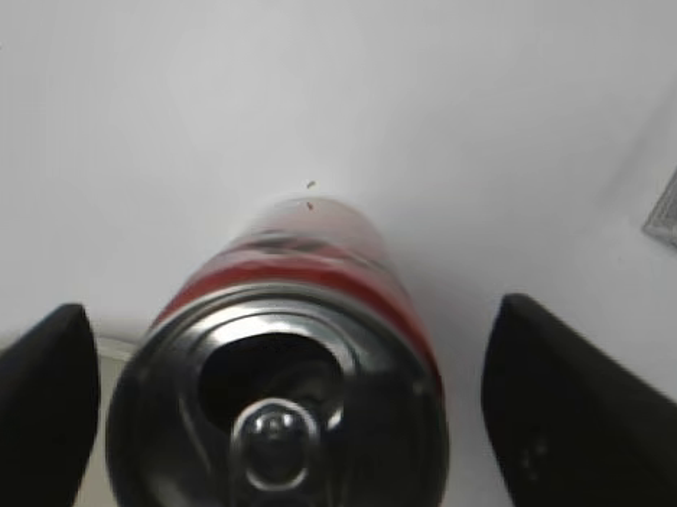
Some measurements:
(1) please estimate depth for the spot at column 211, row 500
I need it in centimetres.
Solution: 11 cm
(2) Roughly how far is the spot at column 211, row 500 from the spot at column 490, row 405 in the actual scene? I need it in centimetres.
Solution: 5 cm
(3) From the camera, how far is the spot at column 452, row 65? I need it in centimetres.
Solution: 24 cm
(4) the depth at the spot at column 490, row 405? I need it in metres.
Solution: 0.12 m
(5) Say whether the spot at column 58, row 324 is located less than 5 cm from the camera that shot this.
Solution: no
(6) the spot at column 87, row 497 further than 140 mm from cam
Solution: yes
